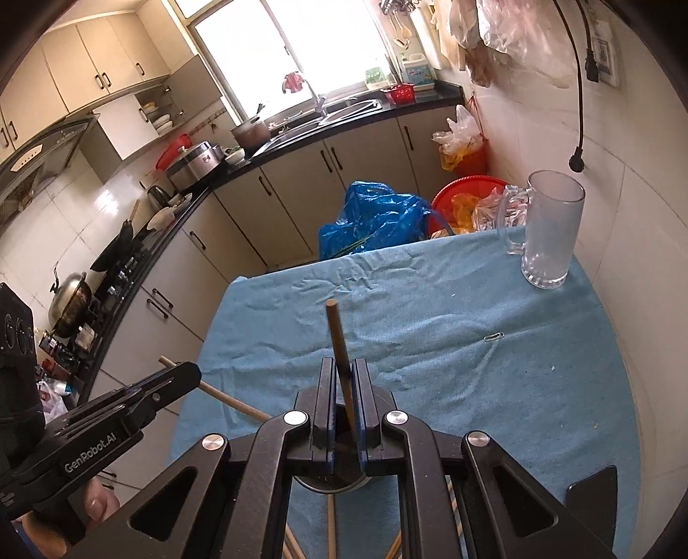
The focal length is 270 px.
Input: is the steel sink @ <345, 112> further away than 0.8 m from cam
Output: yes
Input: Depth of point <411, 168> minus depth of point <521, 353>? Tell me briefly.
Output: Roughly 0.917 m farther from the camera.
Input: Note to self: check how much farther point <152, 225> is from the camera than point <511, 349>. Tell me briefly.
Output: Roughly 0.931 m.
Input: Is point <521, 237> nearer to the point the photo was taken from than point <421, 178>?
Output: yes
Input: Quick one: depth of point <222, 431>? Tell me briefly.
Output: Maybe 0.347 m.
Input: need distance the steel sink @ <345, 112> to point <421, 178>
Tell me briefly.
Output: Approximately 0.574 m.
